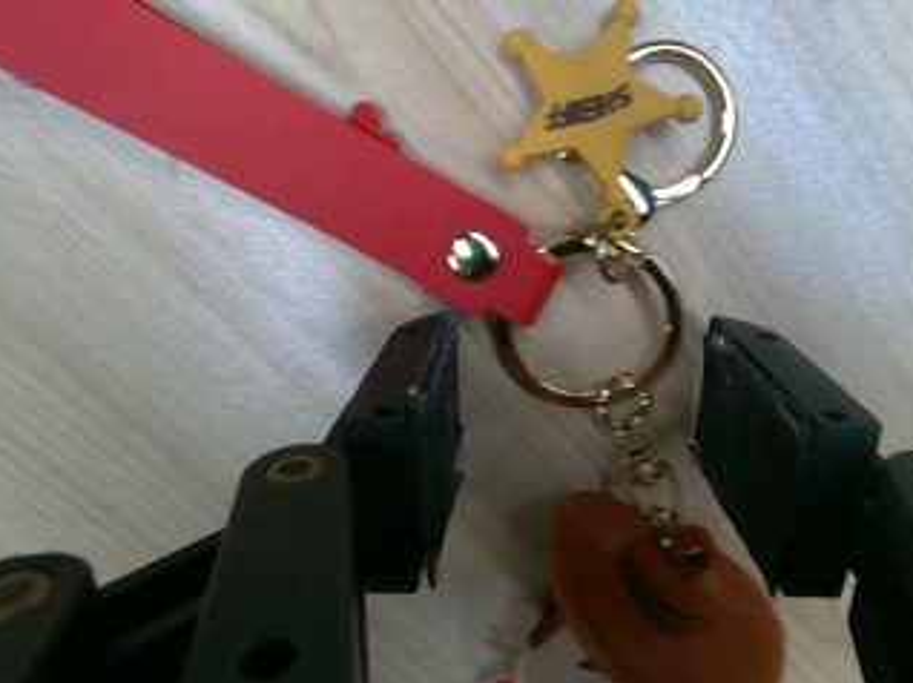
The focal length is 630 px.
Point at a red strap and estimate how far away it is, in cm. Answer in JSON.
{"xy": [99, 50], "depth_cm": 8.5}
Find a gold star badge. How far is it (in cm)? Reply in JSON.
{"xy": [601, 104], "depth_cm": 9.3}
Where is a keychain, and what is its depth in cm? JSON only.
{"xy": [658, 618], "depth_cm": 8.3}
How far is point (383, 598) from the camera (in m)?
0.119
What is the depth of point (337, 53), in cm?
9.2
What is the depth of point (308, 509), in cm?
6.0
